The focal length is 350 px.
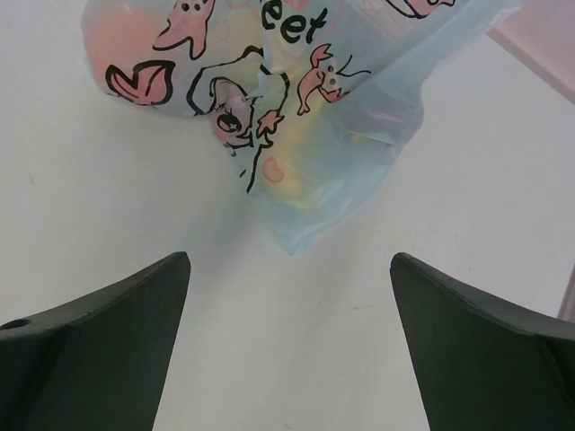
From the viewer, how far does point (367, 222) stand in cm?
39.0

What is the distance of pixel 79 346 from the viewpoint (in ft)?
0.249

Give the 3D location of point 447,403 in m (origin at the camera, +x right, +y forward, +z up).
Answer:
(0.043, 0.099, -0.053)

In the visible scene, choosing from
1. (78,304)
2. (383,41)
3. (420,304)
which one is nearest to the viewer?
(78,304)

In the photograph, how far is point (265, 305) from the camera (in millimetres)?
350

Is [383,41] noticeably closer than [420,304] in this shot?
No

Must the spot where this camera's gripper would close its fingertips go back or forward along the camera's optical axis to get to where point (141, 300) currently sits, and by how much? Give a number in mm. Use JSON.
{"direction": "back", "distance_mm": 43}

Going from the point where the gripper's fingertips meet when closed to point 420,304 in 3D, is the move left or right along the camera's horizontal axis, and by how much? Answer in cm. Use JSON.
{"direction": "right", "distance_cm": 4.3}

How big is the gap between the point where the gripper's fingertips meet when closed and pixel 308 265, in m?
0.220

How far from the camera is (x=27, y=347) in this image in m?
0.061

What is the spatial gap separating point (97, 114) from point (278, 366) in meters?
0.291

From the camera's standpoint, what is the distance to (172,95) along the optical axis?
0.298 metres

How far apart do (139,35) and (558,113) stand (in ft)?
1.708

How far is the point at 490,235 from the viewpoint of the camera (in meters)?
0.433

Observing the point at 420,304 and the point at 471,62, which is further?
the point at 471,62

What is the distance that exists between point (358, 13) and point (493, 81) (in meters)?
0.277

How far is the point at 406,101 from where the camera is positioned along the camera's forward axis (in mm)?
327

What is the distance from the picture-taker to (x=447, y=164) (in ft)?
1.404

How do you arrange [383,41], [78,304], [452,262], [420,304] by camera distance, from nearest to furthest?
[78,304] → [420,304] → [383,41] → [452,262]

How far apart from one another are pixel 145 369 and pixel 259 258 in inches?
9.60

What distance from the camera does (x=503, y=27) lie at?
475mm

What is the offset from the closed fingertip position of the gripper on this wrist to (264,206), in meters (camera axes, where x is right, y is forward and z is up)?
(-0.027, 0.207, 0.023)

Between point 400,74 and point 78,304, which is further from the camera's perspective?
point 400,74

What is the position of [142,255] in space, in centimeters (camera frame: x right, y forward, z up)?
(-13.7, 32.5, -3.8)

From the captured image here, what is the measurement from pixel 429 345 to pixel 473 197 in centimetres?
37.0

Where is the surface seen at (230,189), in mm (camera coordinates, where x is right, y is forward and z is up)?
(-61, 351, 24)

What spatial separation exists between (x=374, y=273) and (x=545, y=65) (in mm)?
383
